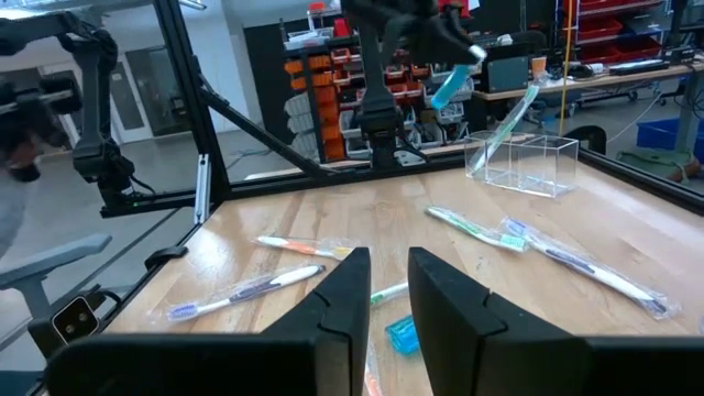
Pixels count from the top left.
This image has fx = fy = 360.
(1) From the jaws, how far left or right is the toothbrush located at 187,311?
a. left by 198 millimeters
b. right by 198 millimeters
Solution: a.
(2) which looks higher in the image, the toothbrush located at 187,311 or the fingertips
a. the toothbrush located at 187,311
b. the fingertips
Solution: b.
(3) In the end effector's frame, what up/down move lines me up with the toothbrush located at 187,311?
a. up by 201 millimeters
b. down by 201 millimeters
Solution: b.
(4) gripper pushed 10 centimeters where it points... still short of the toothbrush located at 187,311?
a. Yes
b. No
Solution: a.
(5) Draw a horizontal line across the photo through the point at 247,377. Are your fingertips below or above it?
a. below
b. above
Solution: b.
